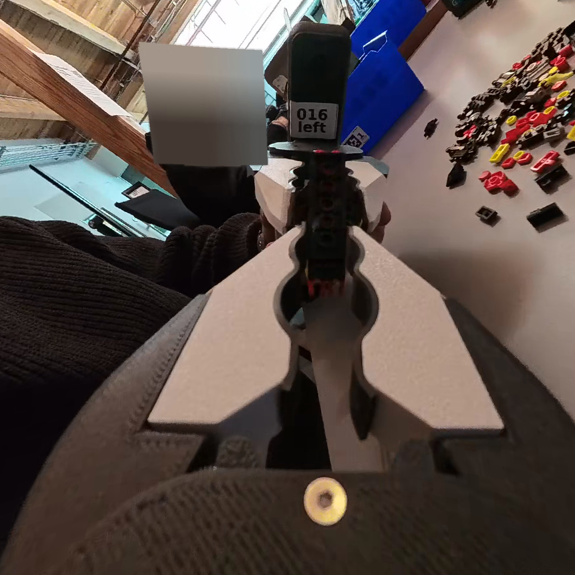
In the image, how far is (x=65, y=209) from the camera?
4.249m

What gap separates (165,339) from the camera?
3.39 inches

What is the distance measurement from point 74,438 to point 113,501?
15 mm

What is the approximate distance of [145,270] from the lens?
1.357 ft

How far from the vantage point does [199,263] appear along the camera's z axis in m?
0.429

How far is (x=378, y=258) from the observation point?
108 millimetres

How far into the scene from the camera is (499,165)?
24.5cm

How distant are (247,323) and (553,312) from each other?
0.484 ft

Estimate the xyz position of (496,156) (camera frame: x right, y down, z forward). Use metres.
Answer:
(0.161, -0.102, 0.244)

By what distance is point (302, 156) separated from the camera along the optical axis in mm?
246

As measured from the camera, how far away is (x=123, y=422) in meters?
0.070

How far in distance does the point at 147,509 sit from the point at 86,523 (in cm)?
1.0

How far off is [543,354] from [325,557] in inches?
5.76

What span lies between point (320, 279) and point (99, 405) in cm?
9.2

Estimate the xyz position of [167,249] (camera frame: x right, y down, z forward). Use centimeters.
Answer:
(-13.7, -4.9, 43.0)

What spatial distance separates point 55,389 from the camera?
0.792 ft

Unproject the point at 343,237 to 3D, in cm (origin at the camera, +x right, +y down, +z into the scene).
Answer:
(2.5, -2.3, 14.5)

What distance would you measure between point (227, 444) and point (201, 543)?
0.59 inches
